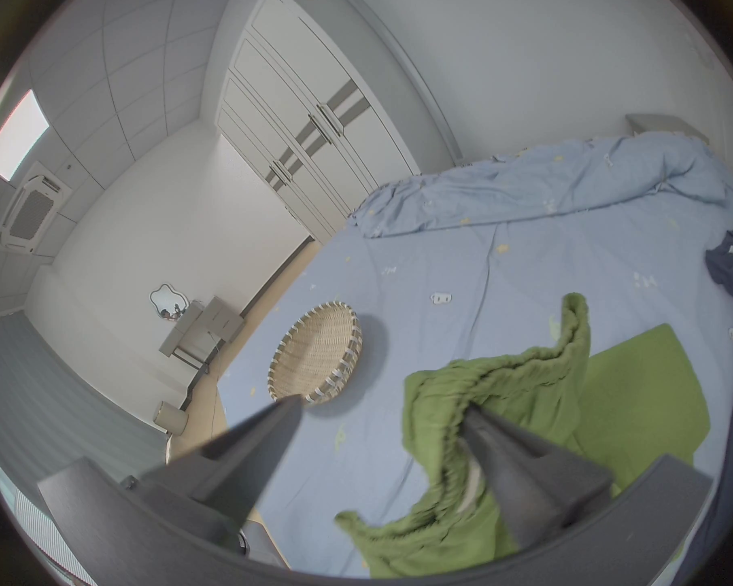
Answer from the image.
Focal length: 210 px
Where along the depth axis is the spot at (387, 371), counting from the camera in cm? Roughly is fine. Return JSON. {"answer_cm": 40}
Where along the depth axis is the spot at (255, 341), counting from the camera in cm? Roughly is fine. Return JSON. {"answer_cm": 93}
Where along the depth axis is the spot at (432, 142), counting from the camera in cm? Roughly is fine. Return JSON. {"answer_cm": 112}
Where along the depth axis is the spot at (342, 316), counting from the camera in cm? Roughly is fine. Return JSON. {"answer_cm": 56}
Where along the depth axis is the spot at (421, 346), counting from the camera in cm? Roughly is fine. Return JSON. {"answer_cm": 39}
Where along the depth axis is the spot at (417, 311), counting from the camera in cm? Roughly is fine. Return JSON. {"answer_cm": 46}
